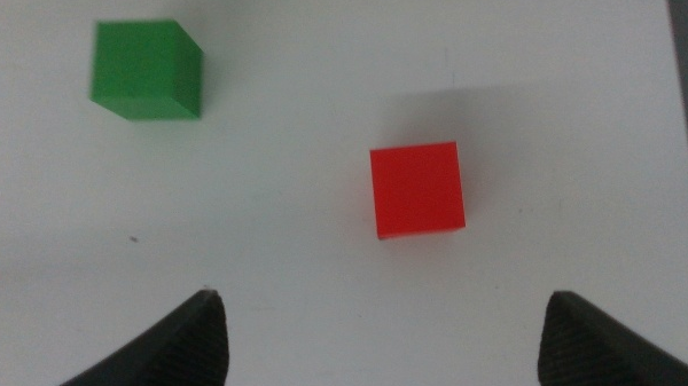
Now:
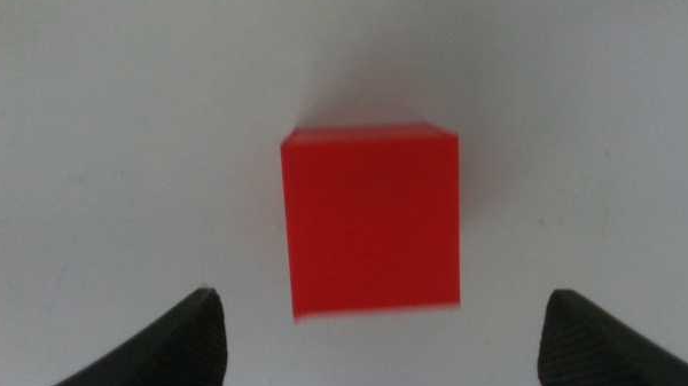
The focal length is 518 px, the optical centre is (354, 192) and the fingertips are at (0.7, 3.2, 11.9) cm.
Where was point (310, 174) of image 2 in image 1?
[384, 165]
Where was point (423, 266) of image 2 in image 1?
[443, 207]
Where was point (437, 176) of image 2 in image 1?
[447, 162]
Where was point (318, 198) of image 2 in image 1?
[389, 177]
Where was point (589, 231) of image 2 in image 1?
[551, 215]
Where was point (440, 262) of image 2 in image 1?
[451, 205]
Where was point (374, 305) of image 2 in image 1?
[419, 230]
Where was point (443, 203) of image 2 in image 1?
[450, 174]
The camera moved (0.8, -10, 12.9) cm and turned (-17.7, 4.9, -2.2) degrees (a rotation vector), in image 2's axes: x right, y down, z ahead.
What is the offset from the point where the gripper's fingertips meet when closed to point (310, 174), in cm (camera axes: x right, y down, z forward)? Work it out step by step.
Match in image 1: (384, 165)
Lens distortion: small
Corrected for the turn = (384, 165) rotated by (17.7, -4.9, 2.2) degrees = (344, -3)
Shift in y = -3 − 174 = -177 px
Pixels from centre = -3 − 192 = -195 px
Depth = (focal length × move down − pixels from centre × move ahead) / shift = (518 × (-10) − (-195) × 12.9) / (-177) = (-5180 − (-2515.5)) / (-177) = -2664.5 / (-177) = 15.1 cm
Right of the camera = (x − centre x) × depth / focal length = (310 − 354) × 15.1 / 518 = -1.3 cm
Down from the camera = (y − centre y) × depth / focal length = (174 − 192) × 15.1 / 518 = -0.5 cm
Offset = (right, down, depth) − fingertips = (-1.3, -0.5, 15.1) − (0.7, 3.2, 11.9) = (-2.0, -3.7, 3.2) cm
Would closing now pinch that exact spot? no
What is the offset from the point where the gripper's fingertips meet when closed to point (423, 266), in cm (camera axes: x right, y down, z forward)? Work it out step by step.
Match in image 1: (443, 207)
Lens distortion: small
Corrected for the turn = (443, 207) rotated by (17.7, -4.9, 2.2) degrees = (403, 46)
Shift in y = 46 − 266 = -220 px
Pixels from centre = 46 − 192 = -146 px
Depth = (focal length × move down − pixels from centre × move ahead) / shift = (518 × (-10) − (-146) × 12.9) / (-220) = (-5180 − (-1883.4)) / (-220) = -3296.6 / (-220) = 15.0 cm
Right of the camera = (x − centre x) × depth / focal length = (423 − 354) × 15.0 / 518 = 2.0 cm
Down from the camera = (y − centre y) × depth / focal length = (266 − 192) × 15.0 / 518 = 2.1 cm
Offset = (right, down, depth) − fingertips = (2.0, 2.1, 15.0) − (0.7, 3.2, 11.9) = (1.3, -1.1, 3.1) cm
Would closing now pinch that exact spot? no
